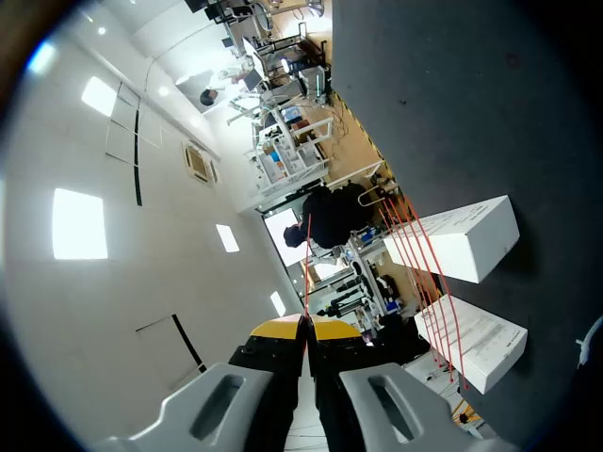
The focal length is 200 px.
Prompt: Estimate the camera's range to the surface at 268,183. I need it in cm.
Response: About 455 centimetres.

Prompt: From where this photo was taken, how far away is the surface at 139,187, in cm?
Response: About 170 centimetres.

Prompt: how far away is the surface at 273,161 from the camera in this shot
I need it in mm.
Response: About 4597 millimetres.

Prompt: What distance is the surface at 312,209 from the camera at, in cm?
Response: About 158 centimetres.

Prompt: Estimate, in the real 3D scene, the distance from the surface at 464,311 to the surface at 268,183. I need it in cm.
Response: About 461 centimetres.

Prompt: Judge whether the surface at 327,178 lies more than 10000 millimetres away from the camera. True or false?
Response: False.

